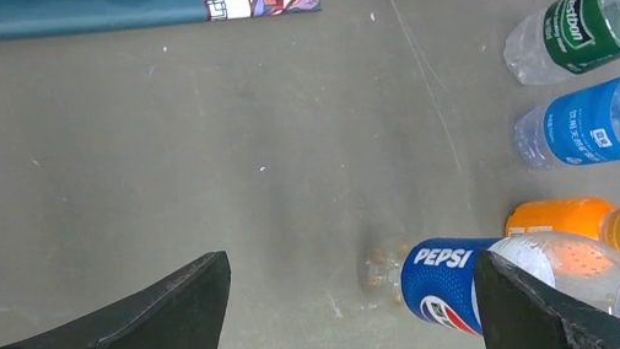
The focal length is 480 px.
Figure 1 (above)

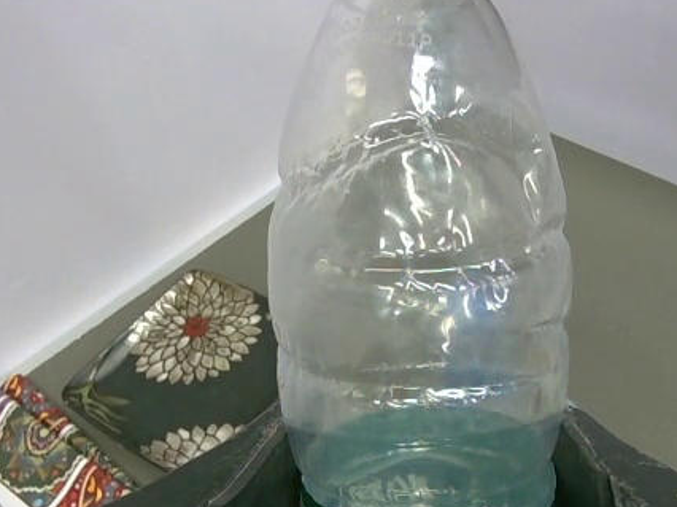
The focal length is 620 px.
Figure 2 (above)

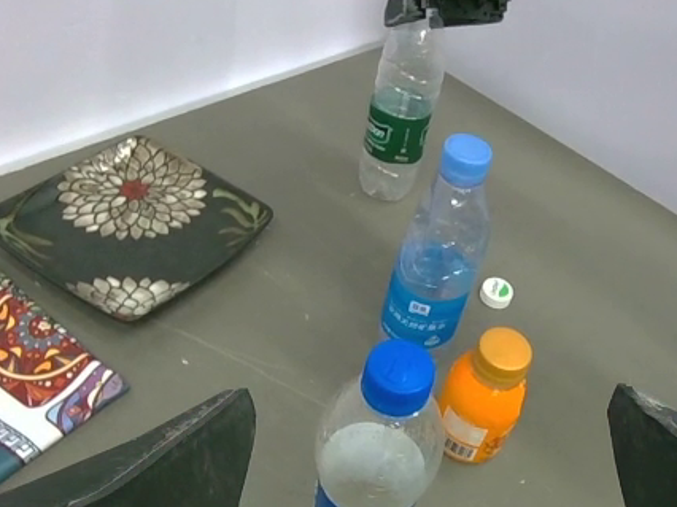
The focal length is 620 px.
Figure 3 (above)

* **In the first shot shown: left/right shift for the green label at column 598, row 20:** 182 mm to the right
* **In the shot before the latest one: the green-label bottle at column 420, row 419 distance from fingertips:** 57 mm
